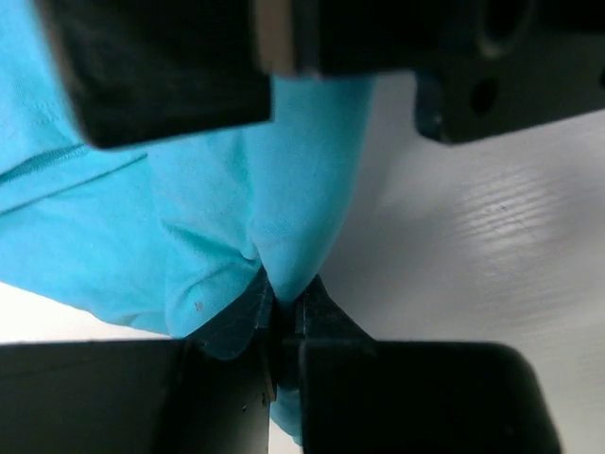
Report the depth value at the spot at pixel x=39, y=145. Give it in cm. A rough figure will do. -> I'd say 16 cm.
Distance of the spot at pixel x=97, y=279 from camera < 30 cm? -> Yes
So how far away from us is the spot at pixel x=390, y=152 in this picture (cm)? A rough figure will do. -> I'd estimate 14 cm.
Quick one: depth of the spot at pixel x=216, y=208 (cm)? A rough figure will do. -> Maybe 14 cm.
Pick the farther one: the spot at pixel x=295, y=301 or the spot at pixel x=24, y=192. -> The spot at pixel x=24, y=192 is the farther one.
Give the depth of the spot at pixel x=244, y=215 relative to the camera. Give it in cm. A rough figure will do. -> The spot at pixel x=244, y=215 sits about 14 cm away.
